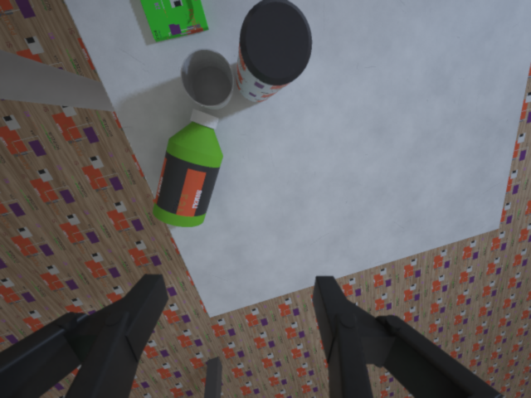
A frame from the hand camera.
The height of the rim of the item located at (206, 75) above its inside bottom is 0.057 m.
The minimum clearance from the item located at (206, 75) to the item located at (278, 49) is 0.005 m.
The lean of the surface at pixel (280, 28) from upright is 90 deg.
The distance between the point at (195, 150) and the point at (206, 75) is 0.103 m.
